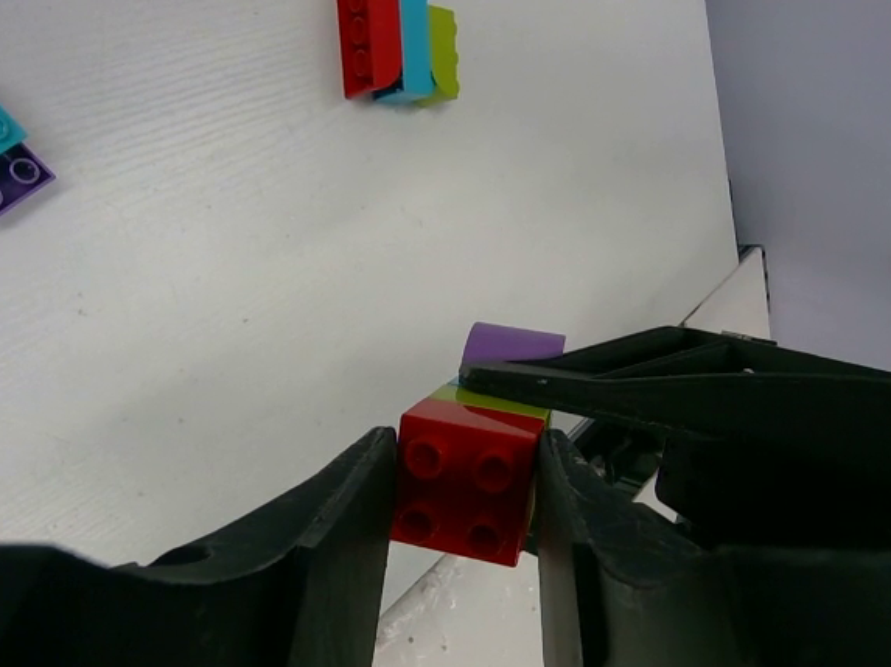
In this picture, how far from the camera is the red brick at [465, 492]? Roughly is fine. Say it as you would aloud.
Five inches.
